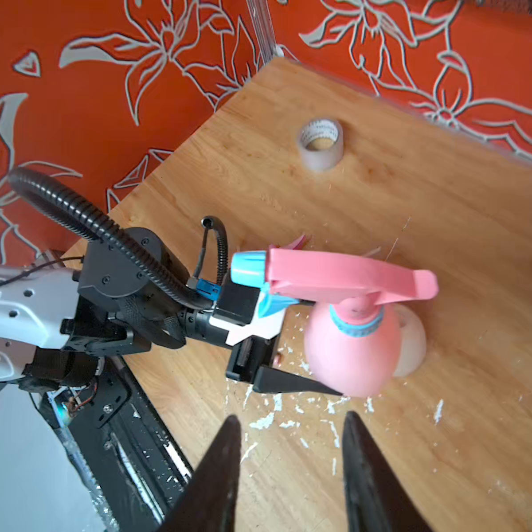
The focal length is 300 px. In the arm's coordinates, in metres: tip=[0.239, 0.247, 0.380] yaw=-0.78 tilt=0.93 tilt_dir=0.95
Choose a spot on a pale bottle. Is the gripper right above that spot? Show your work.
Pale bottle: at (416, 342)
Where the gripper would land: (345, 419)
Gap right in the image ~ 0.092 m
Gap up in the image ~ 0.078 m
Image right, in the arm's axes = (cos(yaw), sin(yaw)) = (cos(-0.78), sin(-0.78)) = (0.711, -0.703)
Image up, in the arm's axes = (-sin(yaw), cos(yaw)) = (0.703, 0.711)
Move = gap right * image right + gap up * image up = 0.092 * (0.711, -0.703) + 0.078 * (0.703, 0.711) = (0.120, -0.009) m
Target = tip + move = (0.239, 0.247) + (0.120, -0.009) = (0.359, 0.238) m
Distance to move = sqrt(0.120**2 + (-0.009)**2) = 0.120 m
Lined up (within 0.02 m)? 0.120 >= 0.02, so no
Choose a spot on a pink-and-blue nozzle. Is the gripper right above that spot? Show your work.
Pink-and-blue nozzle: at (337, 276)
Where the gripper would land: (345, 419)
Gap right in the image ~ 0.014 m (as if seen from straight overhead; perspective puts the point's pixel left of the landing spot)
Gap up in the image ~ 0.058 m
Image right, in the arm's axes = (cos(yaw), sin(yaw)) = (cos(-0.78), sin(-0.78)) = (0.711, -0.703)
Image up, in the arm's axes = (-sin(yaw), cos(yaw)) = (0.703, 0.711)
Move = gap right * image right + gap up * image up = 0.014 * (0.711, -0.703) + 0.058 * (0.703, 0.711) = (0.051, 0.031) m
Target = tip + move = (0.239, 0.247) + (0.051, 0.031) = (0.290, 0.278) m
Distance to move = sqrt(0.051**2 + 0.031**2) = 0.060 m
Lined up (within 0.02 m)? 0.060 >= 0.02, so no
